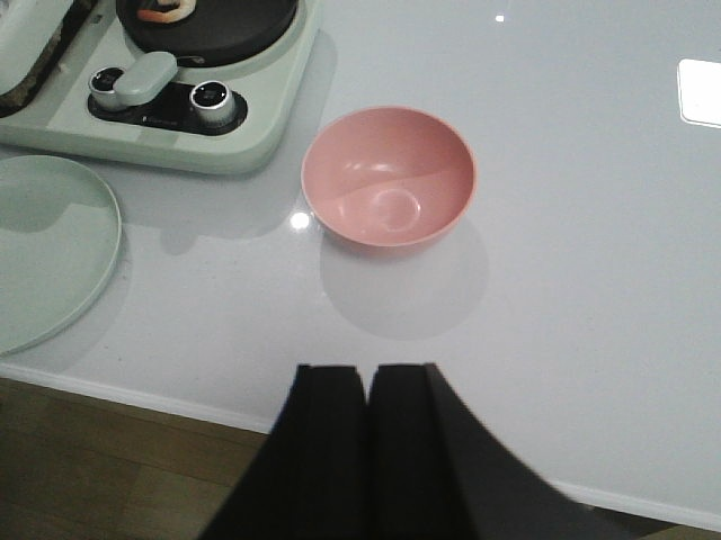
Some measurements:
Looking at this photo, is the spot at pixel <584, 403> or the spot at pixel <437, 456> farther from where the picture was taken?
Answer: spot at pixel <584, 403>
If you stretched a string from the spot at pixel <362, 227> straight to the spot at pixel <343, 282>, how long would it be in inches? Number only.
Answer: 2.2
How far does the camera sit from the spot at pixel <343, 282> in inches? Number only.
Answer: 17.5
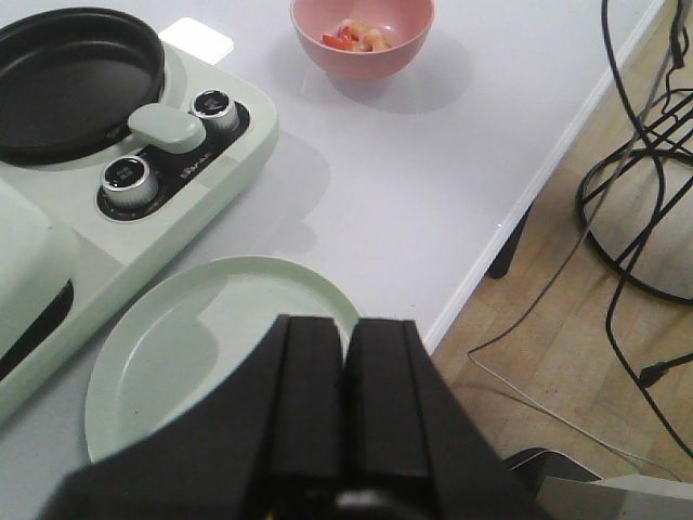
Looking at this photo, is the spot at pixel <277, 468> or the spot at pixel <219, 48> farther from where the picture was taken?
Answer: spot at pixel <219, 48>
If you stretched a string from the spot at pixel <589, 503> straight to the spot at pixel <277, 468>, how long would it be in inches? Number only.
Answer: 31.3
How far does the camera sit from the spot at pixel <278, 282> in inches? Number only.
Answer: 15.6
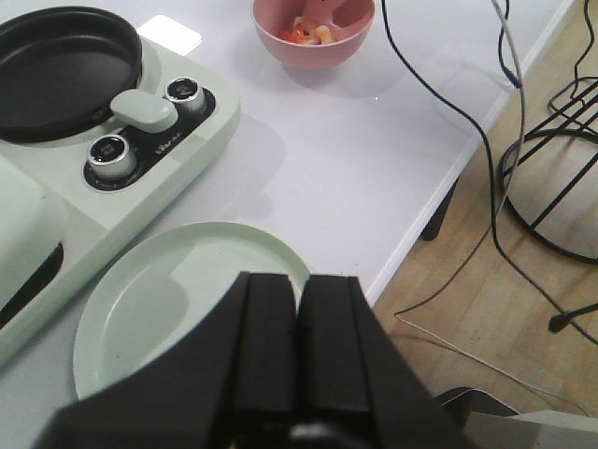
Looking at this photo, is the spot at pixel <42, 63> or the spot at pixel <334, 267> farther from where the picture was taken?
Answer: spot at pixel <42, 63>
If you stretched a string from the spot at pixel <334, 267> straight to the spot at pixel <42, 63>, how long would it be in inches? Number only.
Answer: 13.8
How far does the camera sit from the spot at pixel <229, 385> in inches? Number only.
Answer: 2.9
